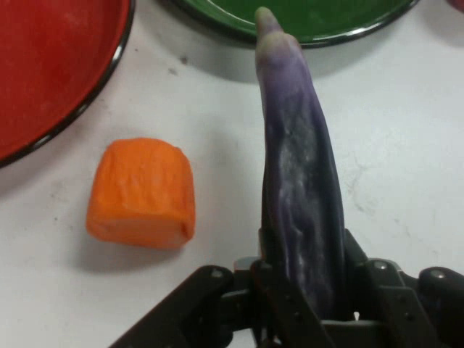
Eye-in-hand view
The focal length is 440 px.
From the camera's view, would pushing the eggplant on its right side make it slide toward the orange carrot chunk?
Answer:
yes
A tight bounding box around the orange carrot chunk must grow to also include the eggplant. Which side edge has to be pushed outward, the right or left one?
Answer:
right
